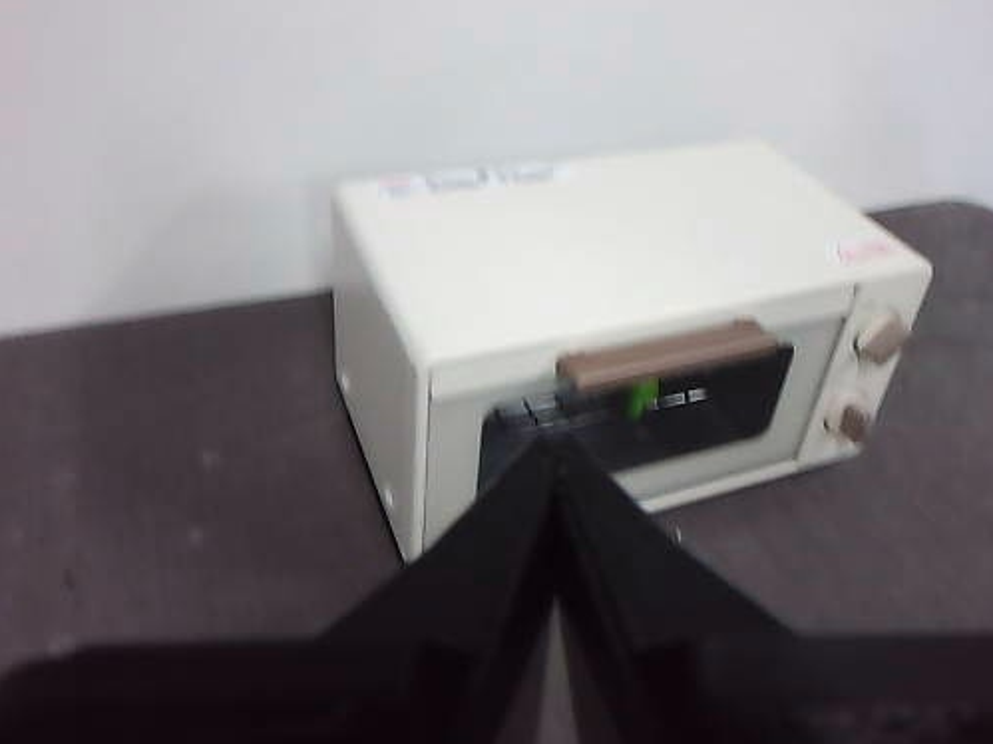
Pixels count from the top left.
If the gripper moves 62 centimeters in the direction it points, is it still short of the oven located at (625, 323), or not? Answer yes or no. no
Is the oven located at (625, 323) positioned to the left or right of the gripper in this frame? right
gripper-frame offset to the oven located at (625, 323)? 4.1 centimeters to the right, then 13.1 centimeters down, then 37.2 centimeters forward
